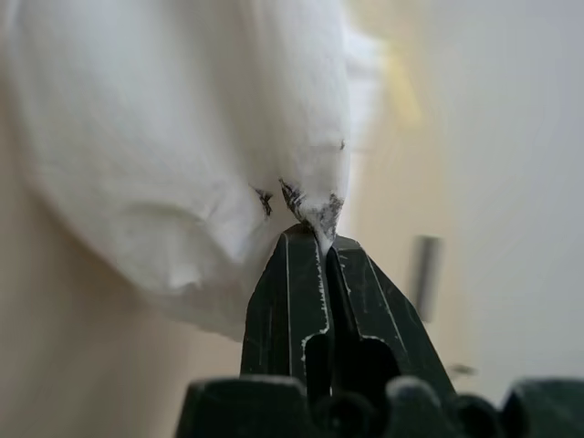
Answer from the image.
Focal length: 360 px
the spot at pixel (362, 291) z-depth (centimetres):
7
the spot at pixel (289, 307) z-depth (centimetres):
6
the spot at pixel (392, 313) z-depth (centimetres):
6
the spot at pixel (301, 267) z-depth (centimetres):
7
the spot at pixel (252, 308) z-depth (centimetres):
6
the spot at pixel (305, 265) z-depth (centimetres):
7
